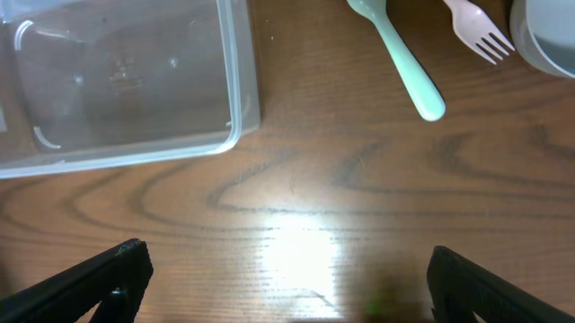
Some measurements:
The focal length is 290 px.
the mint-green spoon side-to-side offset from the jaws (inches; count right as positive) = 4.3
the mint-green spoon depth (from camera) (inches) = 10.0
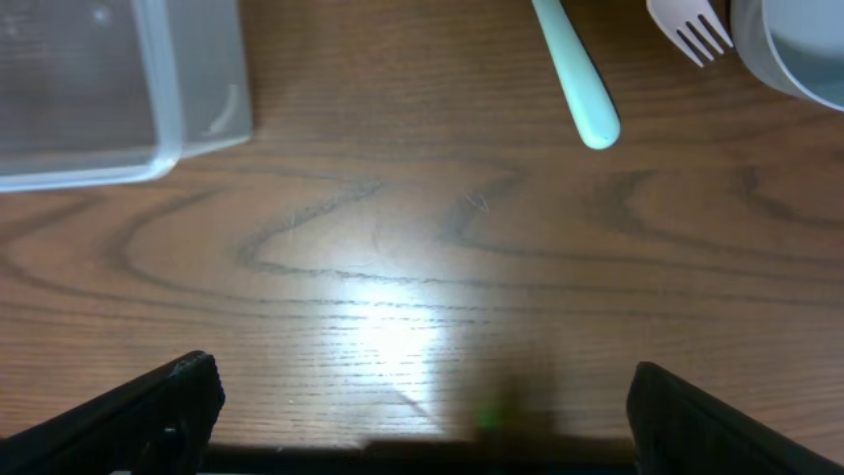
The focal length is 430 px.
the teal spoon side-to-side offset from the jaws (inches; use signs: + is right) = 3.7
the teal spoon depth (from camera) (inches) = 9.3
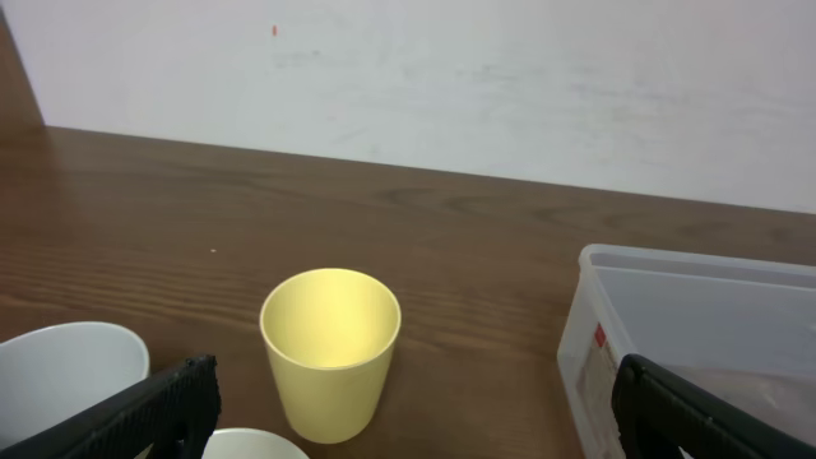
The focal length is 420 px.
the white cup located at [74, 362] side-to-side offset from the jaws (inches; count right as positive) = -6.5
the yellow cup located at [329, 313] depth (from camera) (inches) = 10.3
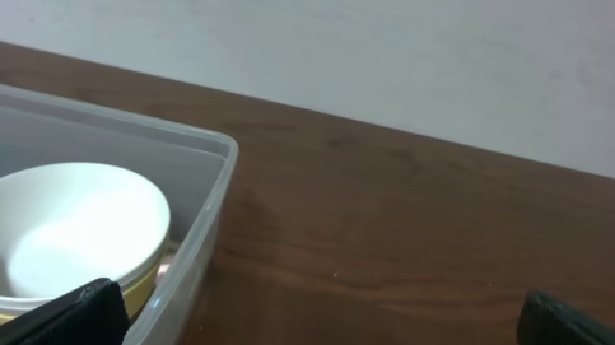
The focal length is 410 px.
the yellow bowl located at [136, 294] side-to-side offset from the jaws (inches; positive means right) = -3.9
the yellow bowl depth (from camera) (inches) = 8.8
